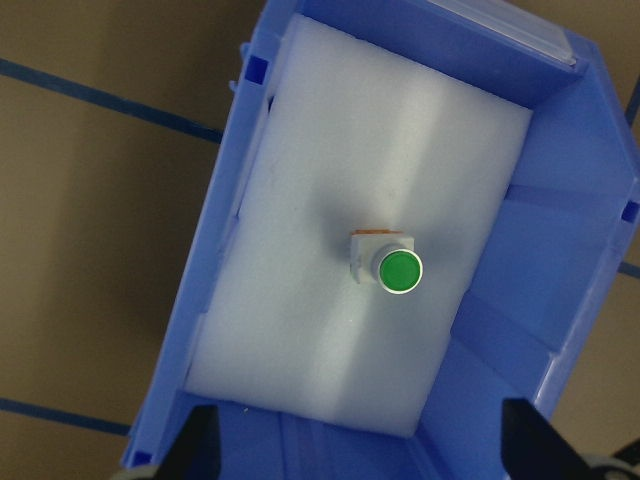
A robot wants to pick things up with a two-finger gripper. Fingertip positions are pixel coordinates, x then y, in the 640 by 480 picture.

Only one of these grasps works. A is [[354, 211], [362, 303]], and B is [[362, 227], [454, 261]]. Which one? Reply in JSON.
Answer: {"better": "A", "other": "slips"}

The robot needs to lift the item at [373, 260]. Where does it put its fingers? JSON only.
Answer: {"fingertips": [[339, 257], [424, 258]]}

